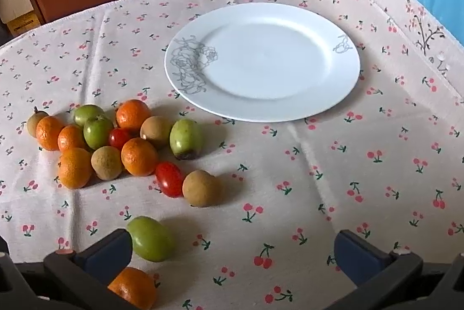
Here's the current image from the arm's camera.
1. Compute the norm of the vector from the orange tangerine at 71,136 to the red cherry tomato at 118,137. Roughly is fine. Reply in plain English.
5 cm
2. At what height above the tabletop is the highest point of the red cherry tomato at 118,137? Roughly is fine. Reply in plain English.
Its top is 2 cm up.
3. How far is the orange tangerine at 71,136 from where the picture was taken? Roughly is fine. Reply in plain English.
Somewhere near 25 cm.
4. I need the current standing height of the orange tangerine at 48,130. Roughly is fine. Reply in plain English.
I'd say 3 cm.
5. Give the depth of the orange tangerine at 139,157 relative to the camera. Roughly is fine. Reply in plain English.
Estimated at 23 cm.
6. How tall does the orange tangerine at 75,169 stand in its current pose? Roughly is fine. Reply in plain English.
It's 3 cm tall.
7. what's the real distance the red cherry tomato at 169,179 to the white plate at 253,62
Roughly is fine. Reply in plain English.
Roughly 16 cm in a straight line.
